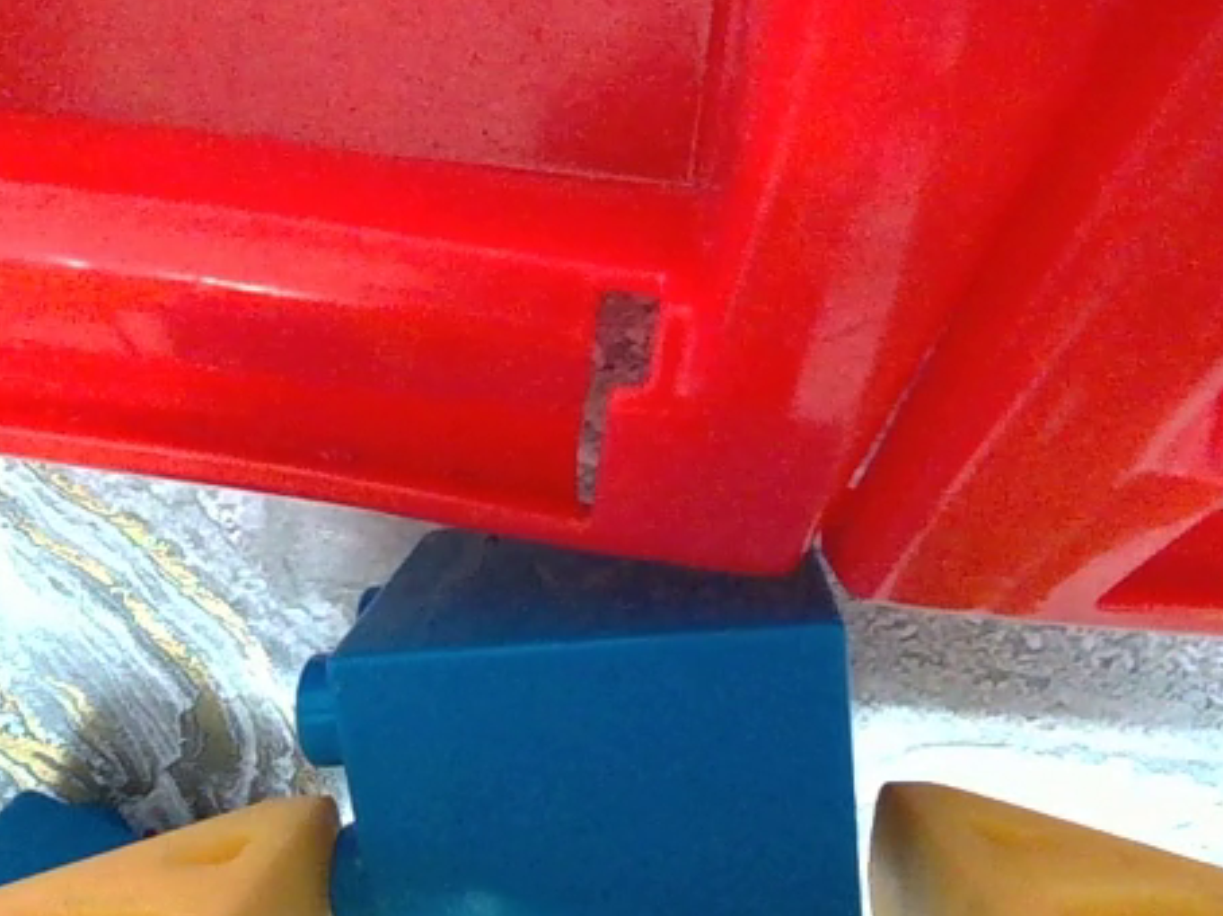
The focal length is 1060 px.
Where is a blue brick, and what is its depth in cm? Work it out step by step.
Location: (591, 739)
Opposite edges: (347, 777), (853, 758)
Span in the image = √((853 - 347)² + (777 - 758)²) = 506 px
True span ≈ 3.8 cm
Depth = focal length × true span / span in the image = 1060 × 3.8 / 506 = 8.0 cm
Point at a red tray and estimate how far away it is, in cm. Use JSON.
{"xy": [276, 200], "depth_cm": 5.9}
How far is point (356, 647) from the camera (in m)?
0.080
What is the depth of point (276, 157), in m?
0.062
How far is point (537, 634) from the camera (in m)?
0.078
